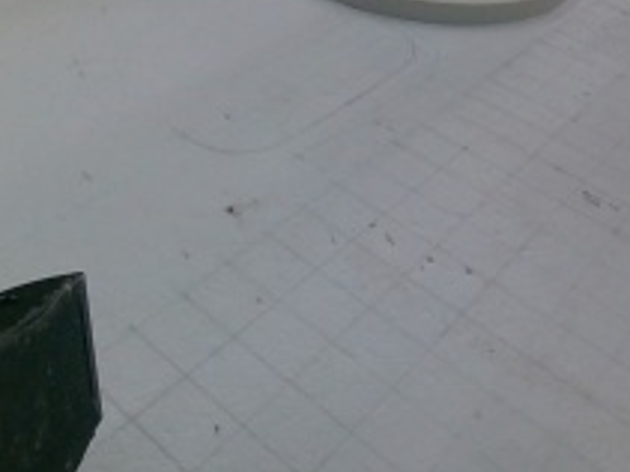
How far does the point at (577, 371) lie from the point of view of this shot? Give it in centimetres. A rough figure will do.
20 centimetres

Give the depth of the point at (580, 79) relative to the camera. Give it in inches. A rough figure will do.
13 inches

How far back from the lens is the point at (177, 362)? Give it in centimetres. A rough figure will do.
19 centimetres

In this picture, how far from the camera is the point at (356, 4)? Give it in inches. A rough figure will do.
14 inches

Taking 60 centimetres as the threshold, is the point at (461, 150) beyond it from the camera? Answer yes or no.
No

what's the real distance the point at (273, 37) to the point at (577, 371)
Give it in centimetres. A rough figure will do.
22 centimetres

